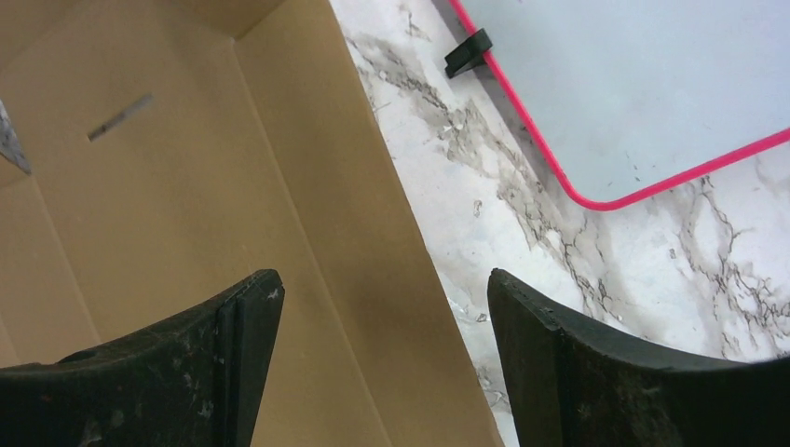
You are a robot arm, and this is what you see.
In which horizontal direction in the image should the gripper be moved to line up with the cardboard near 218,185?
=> left
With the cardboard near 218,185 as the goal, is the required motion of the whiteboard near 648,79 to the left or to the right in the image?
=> left
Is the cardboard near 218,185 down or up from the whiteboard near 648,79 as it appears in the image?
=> down
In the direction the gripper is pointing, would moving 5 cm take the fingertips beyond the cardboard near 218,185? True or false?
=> false
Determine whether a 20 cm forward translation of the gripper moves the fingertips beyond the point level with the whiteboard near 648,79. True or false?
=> true
